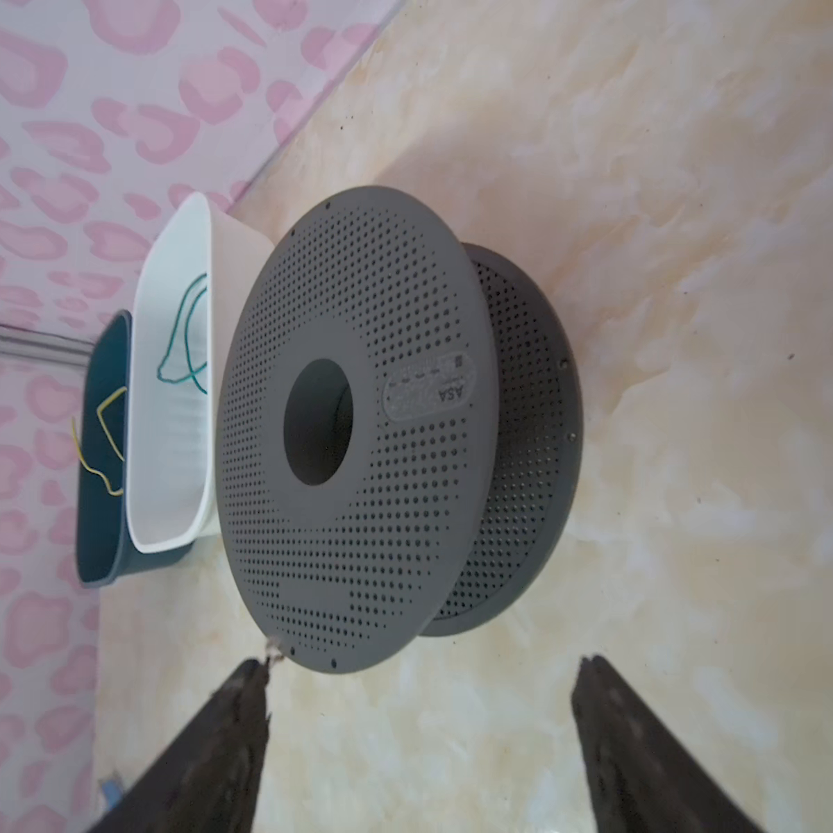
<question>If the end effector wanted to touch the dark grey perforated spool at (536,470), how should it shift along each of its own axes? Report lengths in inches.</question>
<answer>right by 2.1in / down by 0.9in / forward by 4.4in</answer>
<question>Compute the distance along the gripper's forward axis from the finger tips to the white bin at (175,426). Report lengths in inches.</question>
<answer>approx. 12.6in</answer>
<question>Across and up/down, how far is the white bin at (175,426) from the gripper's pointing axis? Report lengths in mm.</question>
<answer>left by 219mm / down by 110mm</answer>
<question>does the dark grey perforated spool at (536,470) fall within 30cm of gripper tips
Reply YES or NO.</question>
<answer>YES</answer>
